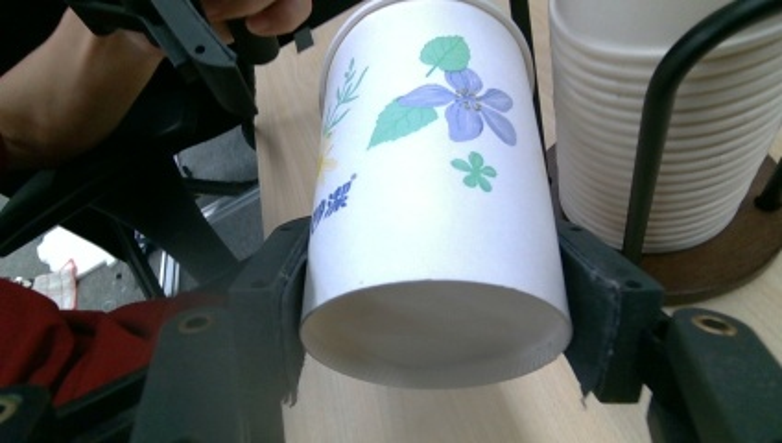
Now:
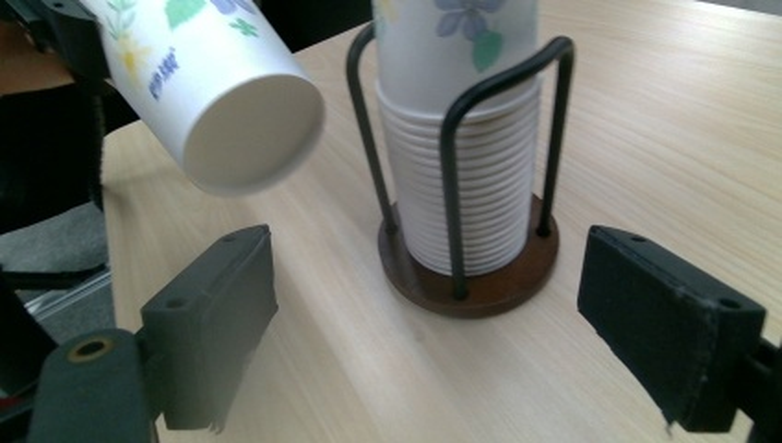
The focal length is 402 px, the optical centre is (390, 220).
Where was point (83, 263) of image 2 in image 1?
[246, 174]
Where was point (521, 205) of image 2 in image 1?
[745, 173]
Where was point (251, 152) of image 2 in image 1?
hidden
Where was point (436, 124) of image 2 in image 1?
[640, 63]
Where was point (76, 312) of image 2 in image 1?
[242, 216]
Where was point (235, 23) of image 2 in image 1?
moved
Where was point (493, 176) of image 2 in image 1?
[715, 135]
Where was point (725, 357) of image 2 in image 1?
on the gripper
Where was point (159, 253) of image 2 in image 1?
[300, 187]
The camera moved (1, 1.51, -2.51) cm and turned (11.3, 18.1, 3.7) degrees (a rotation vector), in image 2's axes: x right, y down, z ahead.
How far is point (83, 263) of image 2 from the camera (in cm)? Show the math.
Same point in image 1: (246, 174)
Lens distortion: small
Corrected for the turn = (246, 174) rotated by (-11.3, -18.1, -3.7) degrees = (77, 269)
Parallax in x = 77 - 83 = -6 px, too small to triangulate
Depth ~ 116.7 cm
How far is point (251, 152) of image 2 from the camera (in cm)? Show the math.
Same point in image 1: hidden, so can't triangulate
Depth ~ 14.1 cm
